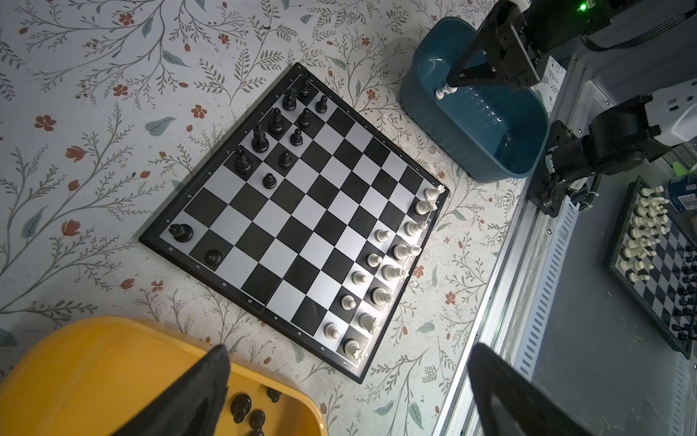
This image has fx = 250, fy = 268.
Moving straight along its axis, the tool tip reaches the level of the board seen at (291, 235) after 19.4 centimetres.
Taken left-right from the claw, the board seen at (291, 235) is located 6.5 centimetres to the left.
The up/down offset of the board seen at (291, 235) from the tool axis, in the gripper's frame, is 6.2 centimetres down.
